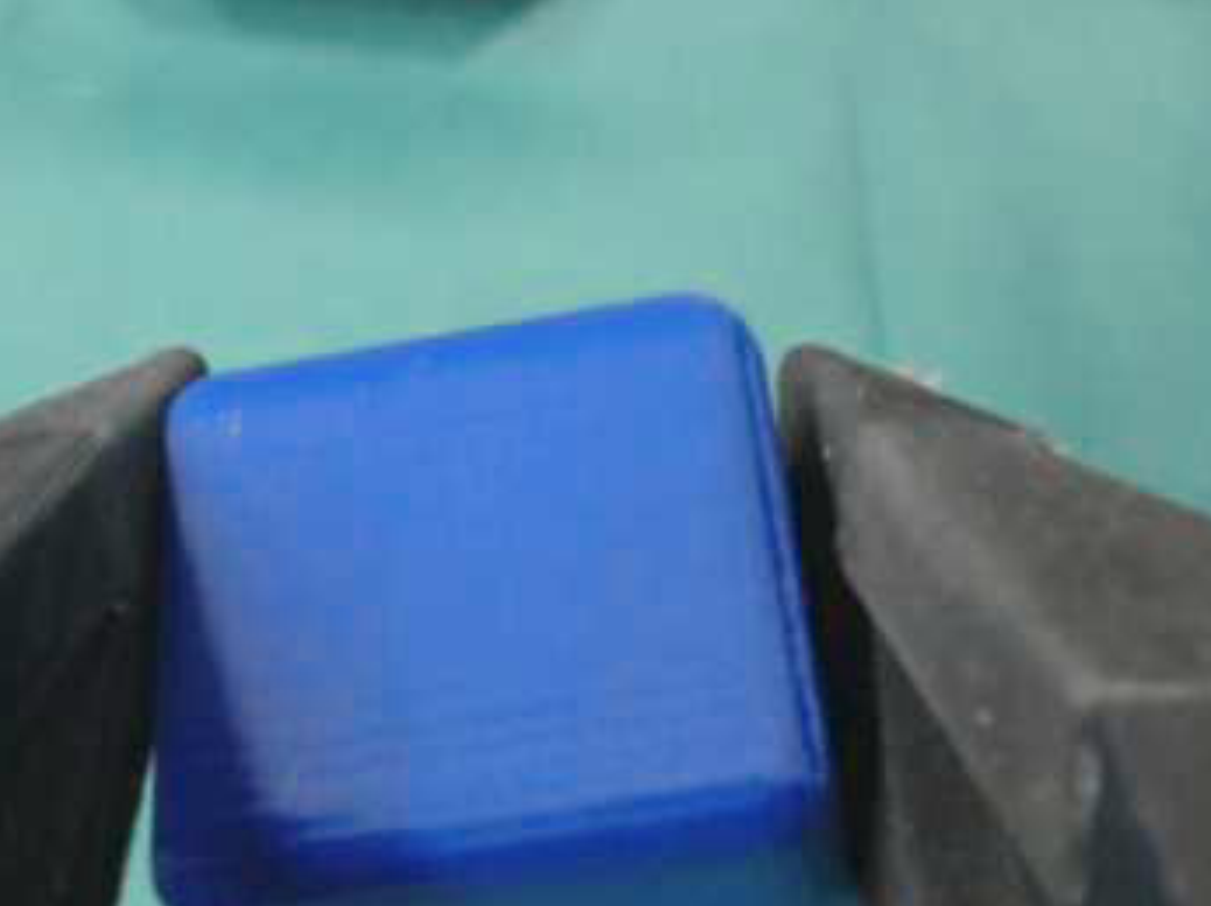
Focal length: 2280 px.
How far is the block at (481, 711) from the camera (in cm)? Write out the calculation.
Real span: about 3.6 cm
Endpoints: (154, 769), (809, 654)
Apparent span = sqrt((809 - 154)^2 + (769 - 654)^2) = 665 px
Distance from the camera = focal length * real span / apparent span = 2280 * 3.6 / 665 = 12.3 cm
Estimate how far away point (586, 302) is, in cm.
56.0
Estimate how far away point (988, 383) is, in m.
0.565
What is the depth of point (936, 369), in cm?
56.5
